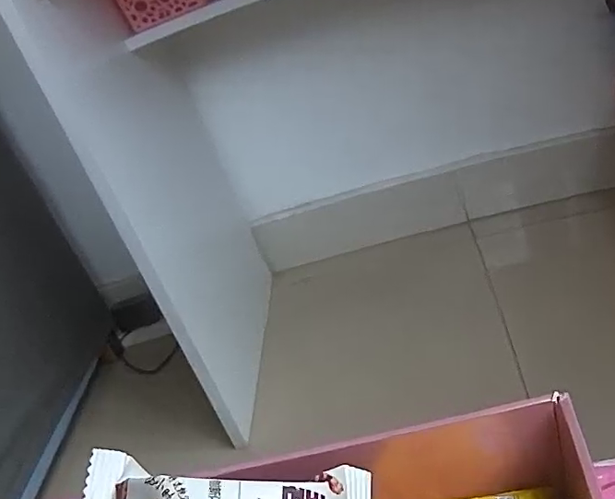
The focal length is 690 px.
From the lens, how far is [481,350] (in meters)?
0.791

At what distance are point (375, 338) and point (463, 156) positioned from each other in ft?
1.099

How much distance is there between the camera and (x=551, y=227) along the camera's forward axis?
3.199 ft

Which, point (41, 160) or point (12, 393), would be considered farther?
point (41, 160)

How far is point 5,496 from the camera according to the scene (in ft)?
2.254

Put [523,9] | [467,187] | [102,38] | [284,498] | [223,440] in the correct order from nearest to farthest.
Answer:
[284,498]
[102,38]
[223,440]
[523,9]
[467,187]

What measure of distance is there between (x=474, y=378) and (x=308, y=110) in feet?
1.531

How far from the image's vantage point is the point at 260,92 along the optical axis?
3.244 ft

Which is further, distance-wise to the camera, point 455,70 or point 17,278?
point 455,70

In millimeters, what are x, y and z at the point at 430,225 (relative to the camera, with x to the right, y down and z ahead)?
(190, -42, 1067)

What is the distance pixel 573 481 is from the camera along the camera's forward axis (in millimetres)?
167

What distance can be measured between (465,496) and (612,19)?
0.925m

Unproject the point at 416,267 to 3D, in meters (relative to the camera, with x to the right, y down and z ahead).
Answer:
(0.157, 0.023, 0.995)

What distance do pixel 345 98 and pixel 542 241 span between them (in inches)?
13.58

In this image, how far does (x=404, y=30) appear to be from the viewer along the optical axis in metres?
0.942

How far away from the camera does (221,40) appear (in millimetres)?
947

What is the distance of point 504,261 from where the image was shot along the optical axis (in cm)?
93.6

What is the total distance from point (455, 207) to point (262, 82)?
34.3cm

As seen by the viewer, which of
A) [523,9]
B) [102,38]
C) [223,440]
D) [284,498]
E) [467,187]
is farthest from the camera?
[467,187]

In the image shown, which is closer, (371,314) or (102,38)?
(102,38)

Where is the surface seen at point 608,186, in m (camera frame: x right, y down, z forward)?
(0.470, -0.120, 1.016)

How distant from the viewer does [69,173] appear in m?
1.008

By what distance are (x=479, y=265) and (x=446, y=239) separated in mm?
97
